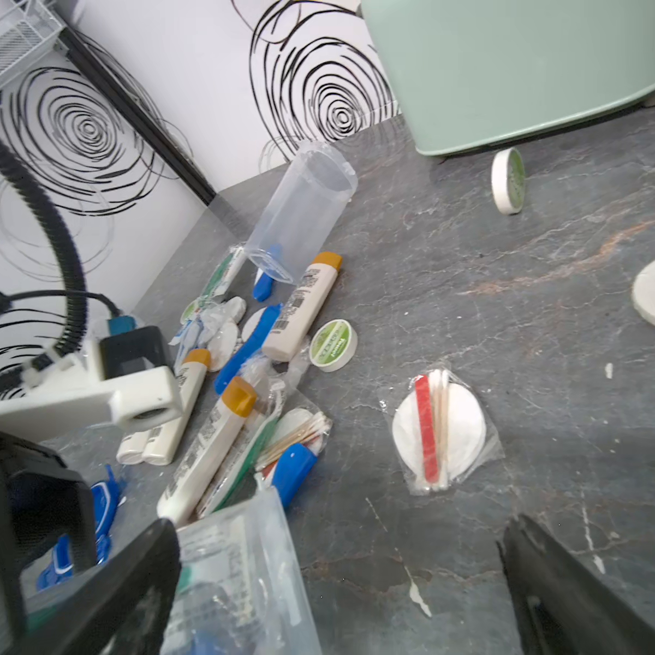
| gripper tip distance to the cotton-pad packet at 439,430 | 0.142 metres |
